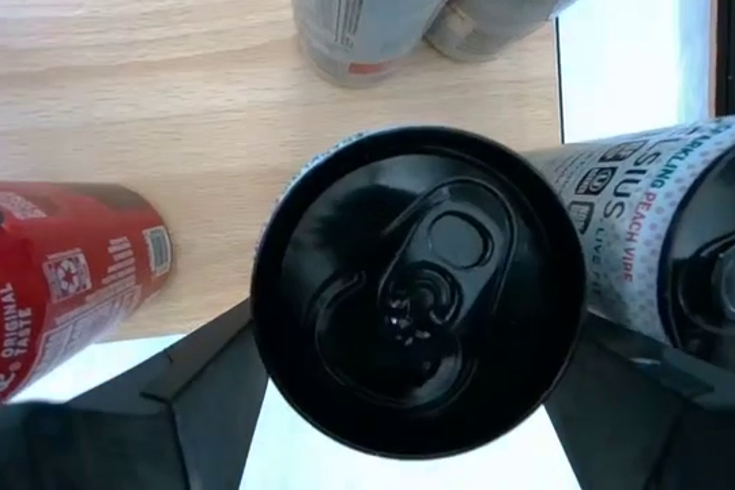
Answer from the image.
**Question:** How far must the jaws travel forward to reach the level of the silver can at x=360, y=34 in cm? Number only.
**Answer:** 5.8

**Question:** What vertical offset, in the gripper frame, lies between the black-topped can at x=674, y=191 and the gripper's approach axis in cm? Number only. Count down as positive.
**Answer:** -3.6

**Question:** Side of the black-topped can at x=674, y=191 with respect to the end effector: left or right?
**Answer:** right

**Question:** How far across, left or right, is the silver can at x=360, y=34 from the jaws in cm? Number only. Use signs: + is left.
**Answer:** 0.8

